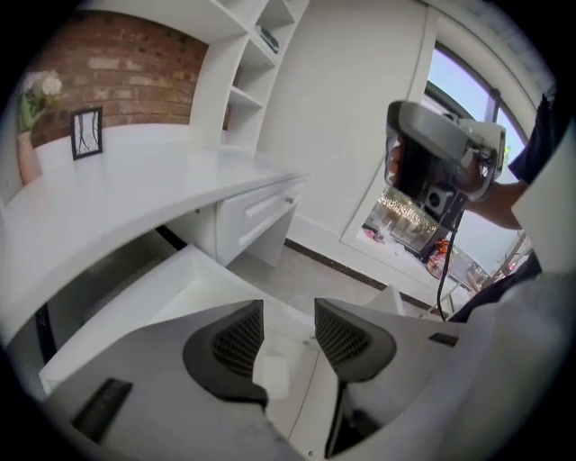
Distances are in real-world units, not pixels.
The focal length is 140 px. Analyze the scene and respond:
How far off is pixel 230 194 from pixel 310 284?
36.93 inches

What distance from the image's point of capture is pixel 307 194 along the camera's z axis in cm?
100.2

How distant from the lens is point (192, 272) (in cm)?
21.5

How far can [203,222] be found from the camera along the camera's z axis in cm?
19.3

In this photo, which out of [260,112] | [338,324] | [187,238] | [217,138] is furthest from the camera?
[260,112]

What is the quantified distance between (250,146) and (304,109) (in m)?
0.46

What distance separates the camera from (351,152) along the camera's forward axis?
31.64 inches

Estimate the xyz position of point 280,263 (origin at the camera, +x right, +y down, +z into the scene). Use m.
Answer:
(-0.066, 0.263, 1.043)

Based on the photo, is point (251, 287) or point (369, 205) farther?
point (369, 205)

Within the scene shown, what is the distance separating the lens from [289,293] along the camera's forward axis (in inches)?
34.41

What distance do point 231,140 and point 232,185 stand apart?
83.4 cm

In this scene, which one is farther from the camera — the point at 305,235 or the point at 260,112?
the point at 305,235

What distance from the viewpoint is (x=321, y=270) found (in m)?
1.08

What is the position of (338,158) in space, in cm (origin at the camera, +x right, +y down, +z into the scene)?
(34.4, -48.8, 84.1)

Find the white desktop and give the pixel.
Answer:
(135, 181)

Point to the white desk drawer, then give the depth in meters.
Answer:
(172,292), 0.183 meters

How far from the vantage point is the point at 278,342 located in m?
0.20

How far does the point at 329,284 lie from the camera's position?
0.99m

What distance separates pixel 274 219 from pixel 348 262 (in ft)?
2.84
